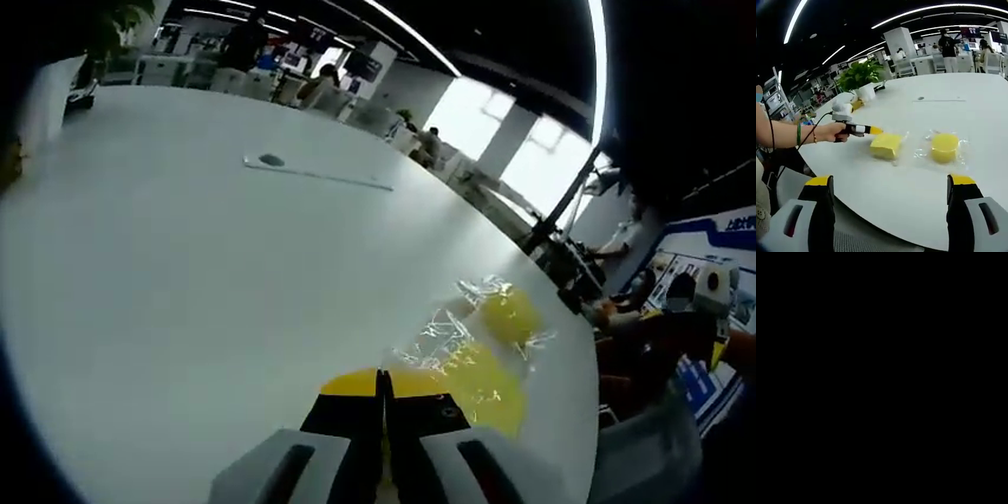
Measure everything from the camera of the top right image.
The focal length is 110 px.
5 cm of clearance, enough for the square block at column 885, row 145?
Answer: No
